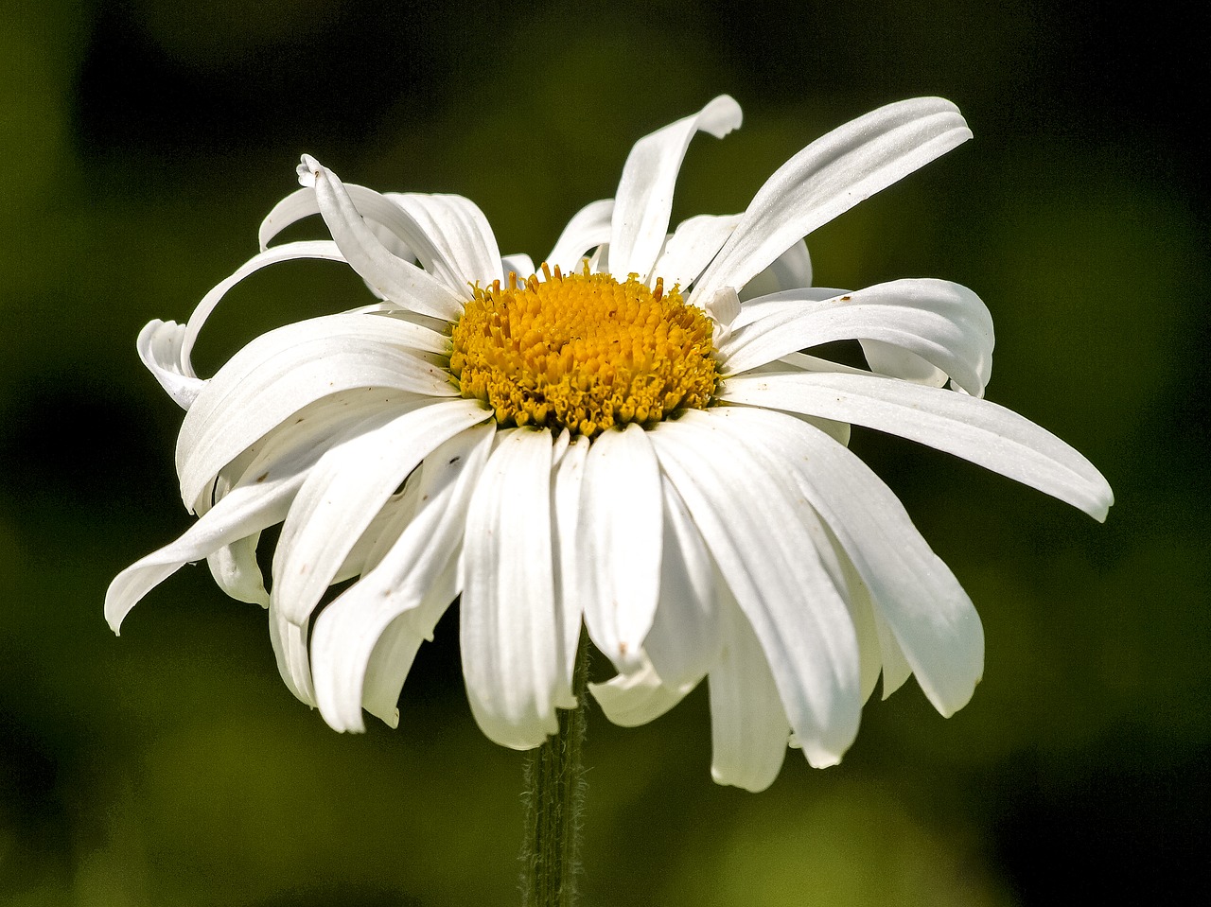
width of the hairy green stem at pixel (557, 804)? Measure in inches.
Looks like 0.2 inches.
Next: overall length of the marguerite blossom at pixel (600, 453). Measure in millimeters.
Maybe 68 millimeters.
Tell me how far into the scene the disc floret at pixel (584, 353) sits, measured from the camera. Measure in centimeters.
The disc floret at pixel (584, 353) sits about 14.3 centimeters away.
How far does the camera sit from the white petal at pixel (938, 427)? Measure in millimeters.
136 millimeters from the camera.
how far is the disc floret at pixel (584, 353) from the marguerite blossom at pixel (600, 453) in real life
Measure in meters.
Close to 0.011 meters.
